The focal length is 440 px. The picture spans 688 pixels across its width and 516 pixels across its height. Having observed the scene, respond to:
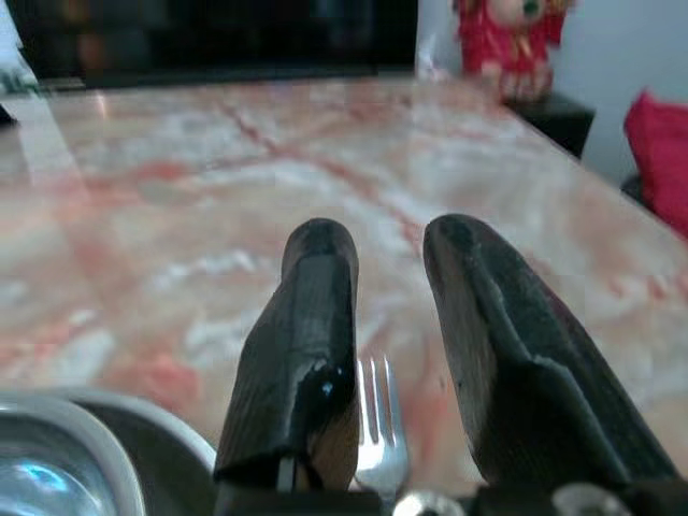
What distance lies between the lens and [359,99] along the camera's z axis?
2.146 feet

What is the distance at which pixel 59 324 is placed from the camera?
25.4cm

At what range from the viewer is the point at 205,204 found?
376mm

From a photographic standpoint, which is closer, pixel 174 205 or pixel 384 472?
pixel 384 472

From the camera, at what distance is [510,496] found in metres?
0.07

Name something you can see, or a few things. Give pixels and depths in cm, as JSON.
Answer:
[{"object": "fork", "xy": [377, 430], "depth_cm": 18.9}]

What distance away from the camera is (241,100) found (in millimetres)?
671

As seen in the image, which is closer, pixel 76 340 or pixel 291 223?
pixel 76 340

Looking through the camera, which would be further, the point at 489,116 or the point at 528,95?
the point at 528,95

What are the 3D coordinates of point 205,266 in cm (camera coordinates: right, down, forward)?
(-9.7, 1.1, 29.9)

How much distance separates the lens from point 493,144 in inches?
19.09

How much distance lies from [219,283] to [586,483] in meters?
0.24

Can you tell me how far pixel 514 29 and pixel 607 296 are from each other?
1.15 meters

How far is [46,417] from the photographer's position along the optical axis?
0.14m

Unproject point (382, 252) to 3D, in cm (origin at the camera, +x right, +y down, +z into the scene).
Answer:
(2.6, 0.1, 30.8)

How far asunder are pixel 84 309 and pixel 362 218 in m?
0.20

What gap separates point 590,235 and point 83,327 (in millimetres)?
351

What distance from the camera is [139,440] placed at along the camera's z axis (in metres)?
0.16
